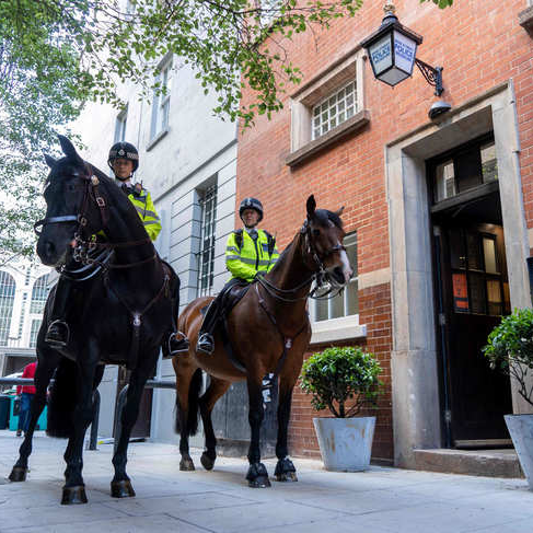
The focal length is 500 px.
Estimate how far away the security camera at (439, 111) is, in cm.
627.3
